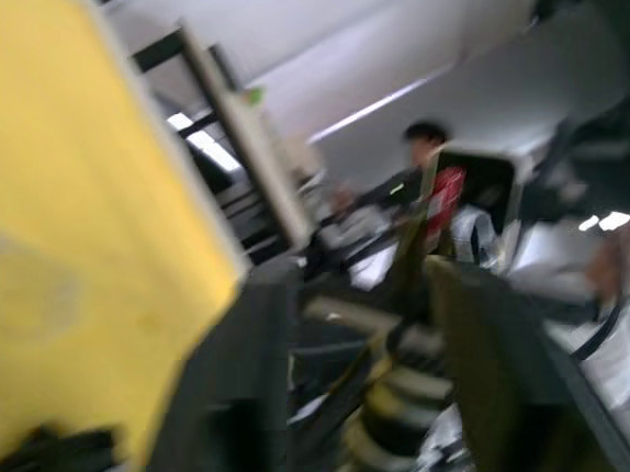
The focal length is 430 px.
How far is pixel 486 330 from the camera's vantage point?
2.79 inches

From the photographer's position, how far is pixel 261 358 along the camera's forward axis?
6.6 centimetres

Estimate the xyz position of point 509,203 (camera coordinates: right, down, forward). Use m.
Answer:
(0.094, -0.015, 0.205)

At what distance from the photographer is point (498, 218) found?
20.8 cm

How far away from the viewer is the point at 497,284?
8.0 centimetres

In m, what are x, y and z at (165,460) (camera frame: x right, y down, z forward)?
(-0.021, 0.031, 0.059)

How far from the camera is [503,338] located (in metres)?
0.07

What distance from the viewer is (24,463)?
0.18m

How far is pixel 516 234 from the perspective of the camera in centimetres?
21.1

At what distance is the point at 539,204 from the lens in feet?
0.68

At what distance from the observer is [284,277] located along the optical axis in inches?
3.29

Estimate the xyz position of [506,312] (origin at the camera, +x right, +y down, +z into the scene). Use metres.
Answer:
(0.033, 0.013, 0.073)
